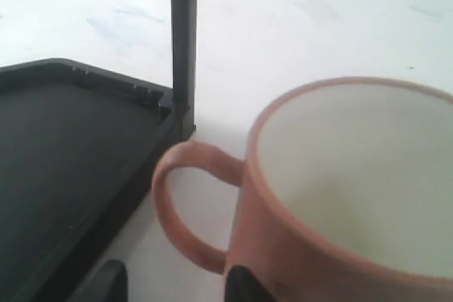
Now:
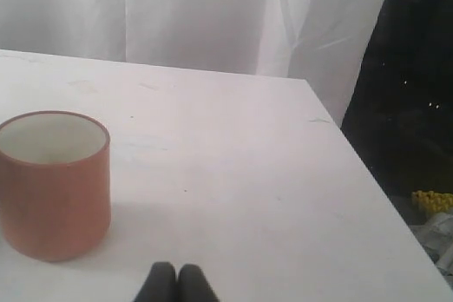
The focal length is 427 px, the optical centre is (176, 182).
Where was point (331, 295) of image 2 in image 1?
out of view
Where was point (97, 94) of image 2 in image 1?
[342, 22]
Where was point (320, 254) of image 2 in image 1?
out of view
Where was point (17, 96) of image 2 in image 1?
[222, 25]
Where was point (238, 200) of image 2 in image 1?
out of view
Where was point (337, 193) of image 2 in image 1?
out of view
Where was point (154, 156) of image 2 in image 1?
out of view
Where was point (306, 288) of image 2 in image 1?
out of view
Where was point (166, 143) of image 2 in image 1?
out of view
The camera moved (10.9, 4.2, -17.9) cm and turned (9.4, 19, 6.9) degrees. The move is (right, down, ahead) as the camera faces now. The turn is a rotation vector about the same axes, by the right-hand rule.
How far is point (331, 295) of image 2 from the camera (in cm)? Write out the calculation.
Same point in image 1: out of view, so can't triangulate
Depth: about 32.7 cm
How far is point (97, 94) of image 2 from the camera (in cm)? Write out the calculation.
Same point in image 1: (342, 22)
Lens distortion: small
With the camera's turn undone = (342, 22) rotated by (-9.4, -19, -6.9) degrees = (175, 97)
Parallax in x = 175 - 97 = 78 px
Pixels from centre = 175 - 176 = -1 px
Depth = (focal length * move right - pixels from centre * move ahead) / parallax = (427 * 10.9 - (-1) * (-17.9)) / 78 = (4654.3 - 17.9) / 78 = 4636.4 / 78 = 59.4 cm
